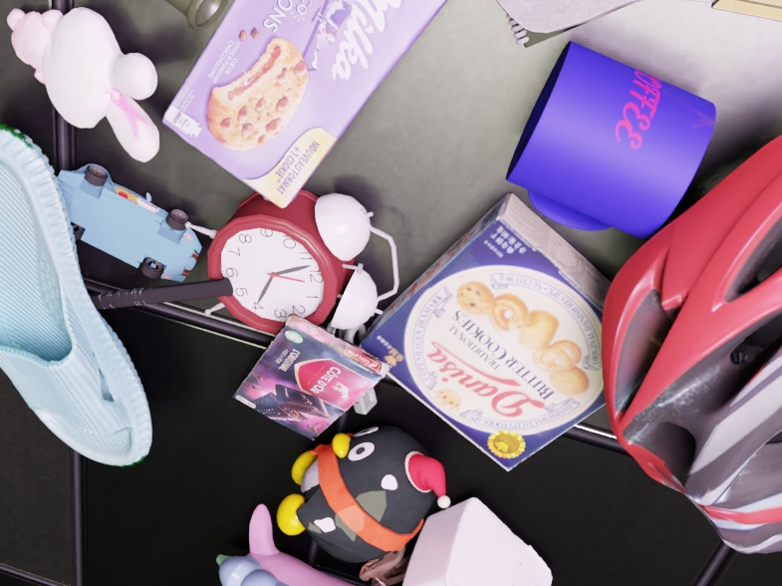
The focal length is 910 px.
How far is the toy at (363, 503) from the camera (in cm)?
68.8
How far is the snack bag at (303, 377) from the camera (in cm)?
65.5
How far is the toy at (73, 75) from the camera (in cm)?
57.7
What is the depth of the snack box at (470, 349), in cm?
61.2
